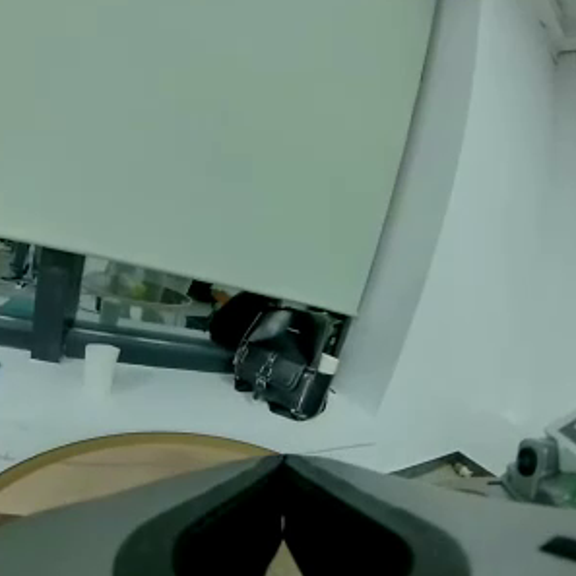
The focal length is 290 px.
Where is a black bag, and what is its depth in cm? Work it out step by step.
Location: (286, 365)
Endpoints: (239, 346), (332, 373)
Size in pixels = √((332 - 239)² + (373 - 346)²) = 97 px
True size ≈ 27.0 cm
Depth = focal length × true size / size in pixels = 290 × 27.0 / 97 = 80.7 cm
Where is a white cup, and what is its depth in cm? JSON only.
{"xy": [99, 355], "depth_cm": 57.5}
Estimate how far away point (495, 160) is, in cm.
85.6
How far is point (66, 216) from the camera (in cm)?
51.9
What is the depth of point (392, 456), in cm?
103.8
